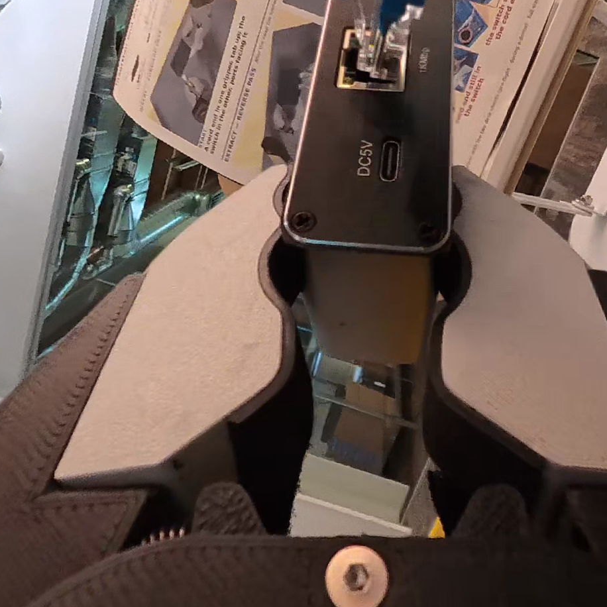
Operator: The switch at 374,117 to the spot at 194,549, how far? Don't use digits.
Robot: seven centimetres
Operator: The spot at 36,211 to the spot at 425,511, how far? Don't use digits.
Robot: two hundred sixty-six centimetres
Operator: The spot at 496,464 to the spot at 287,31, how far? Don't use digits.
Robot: thirty-nine centimetres
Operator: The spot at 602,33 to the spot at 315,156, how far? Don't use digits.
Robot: three hundred three centimetres
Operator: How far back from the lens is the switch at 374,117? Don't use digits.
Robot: nine centimetres
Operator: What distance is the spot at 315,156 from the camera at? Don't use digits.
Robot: nine centimetres
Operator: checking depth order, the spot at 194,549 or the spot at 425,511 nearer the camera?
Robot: the spot at 194,549
